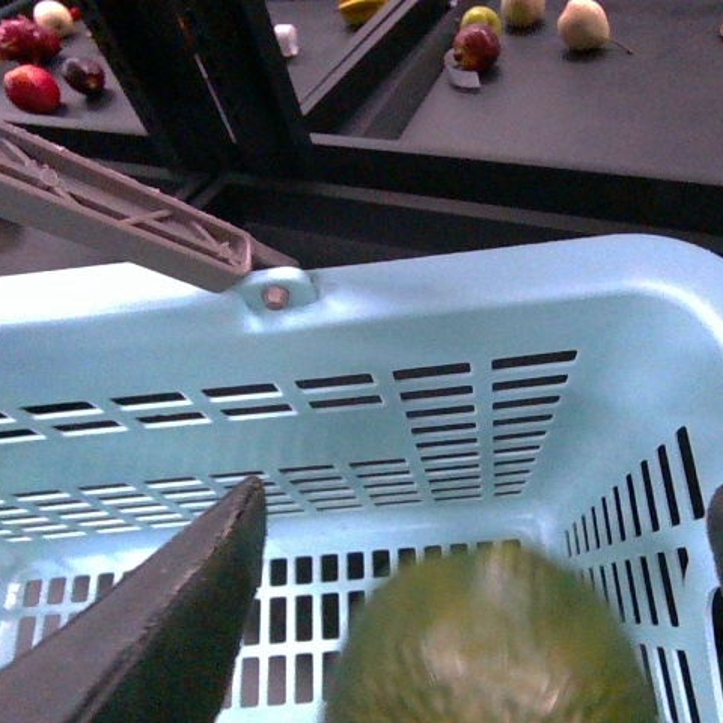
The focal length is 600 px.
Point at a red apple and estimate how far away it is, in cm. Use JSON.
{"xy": [475, 44], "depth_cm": 104.2}
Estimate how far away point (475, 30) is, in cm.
104.6
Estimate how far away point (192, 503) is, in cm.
28.1
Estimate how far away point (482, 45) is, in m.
1.04
